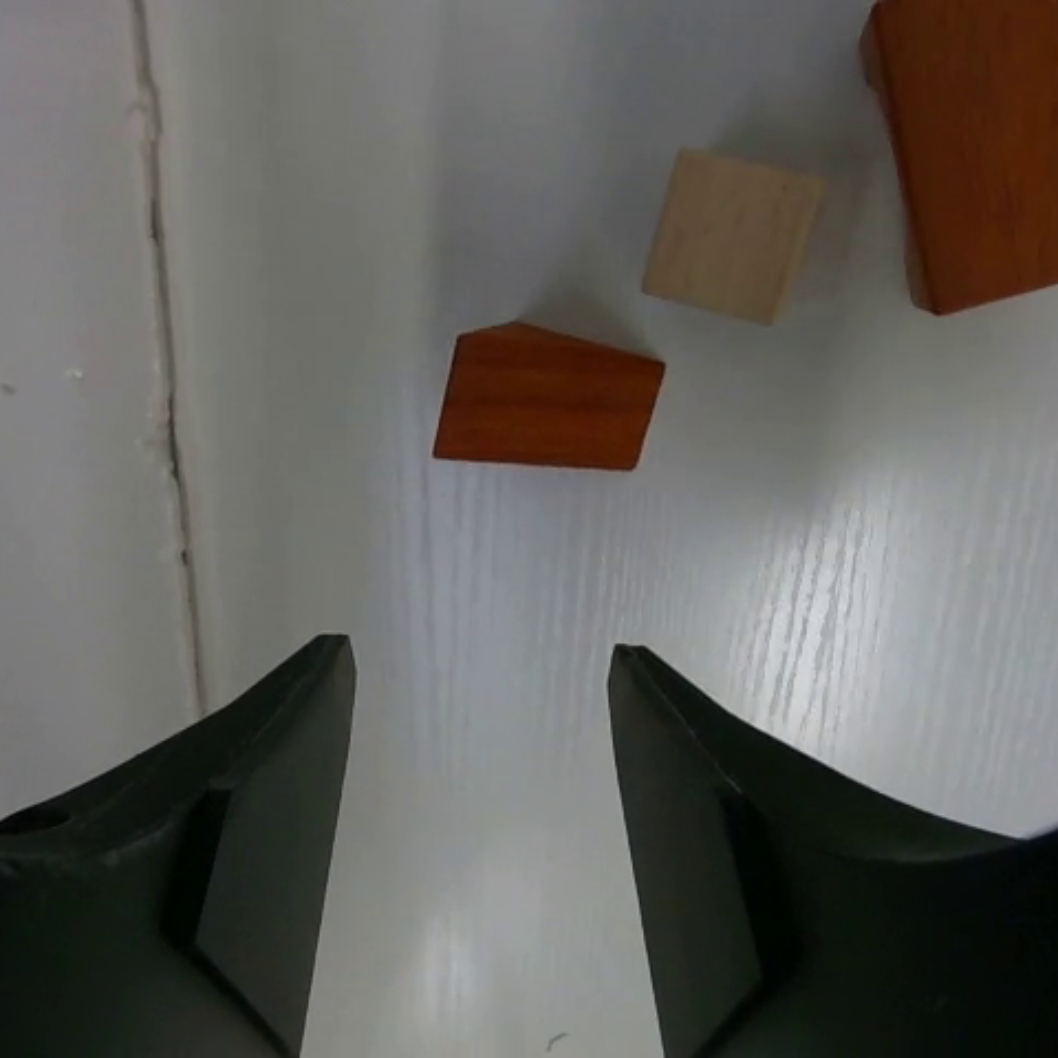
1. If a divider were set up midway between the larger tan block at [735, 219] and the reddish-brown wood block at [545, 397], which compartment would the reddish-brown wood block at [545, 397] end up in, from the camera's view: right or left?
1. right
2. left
2
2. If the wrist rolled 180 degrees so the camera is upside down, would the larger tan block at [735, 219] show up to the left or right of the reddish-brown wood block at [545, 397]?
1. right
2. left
2
